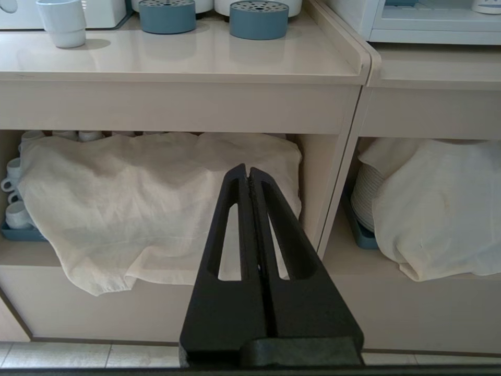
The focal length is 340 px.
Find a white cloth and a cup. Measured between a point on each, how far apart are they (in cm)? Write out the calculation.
White cloth: at (119, 192), depth ≈ 82.9 cm
Cup: at (63, 19), depth ≈ 59.6 cm
Difference in the image plane ≈ 30.9 cm
Depth difference = 82.9 − 59.6 = 23.3 cm
Distance = √(difference in the image plane² + depth difference²) = √(30.9² + 23.3²) = 38.7 cm
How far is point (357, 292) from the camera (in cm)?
88.0
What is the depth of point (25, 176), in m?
0.862
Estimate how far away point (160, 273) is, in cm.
84.7
